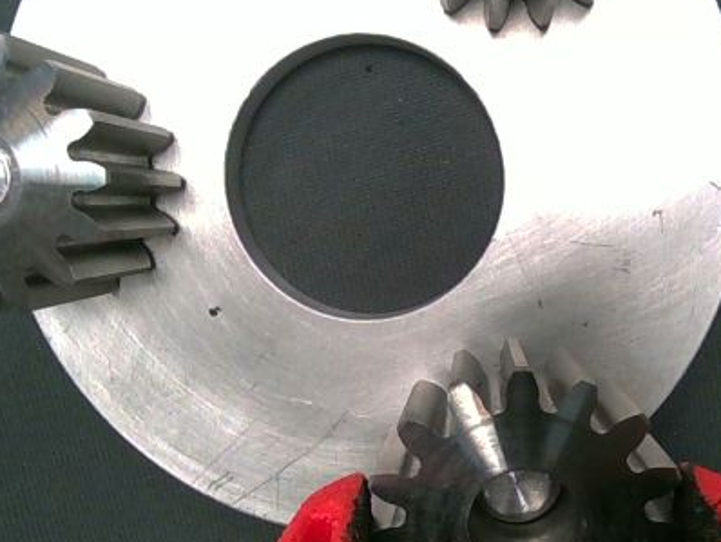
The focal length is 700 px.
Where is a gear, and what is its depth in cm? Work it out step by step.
Location: (19, 185)
Edges: (29, 44), (29, 307)
Span in pixels = 307 - 44 = 263 px
True span ≈ 3.8 cm
Depth = focal length × true span / span in pixels = 700 × 3.8 / 263 = 10.1 cm
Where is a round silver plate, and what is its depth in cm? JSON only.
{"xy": [258, 394], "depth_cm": 12.9}
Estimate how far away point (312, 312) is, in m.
0.13
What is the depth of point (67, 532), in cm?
14.3
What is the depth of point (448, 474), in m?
0.09
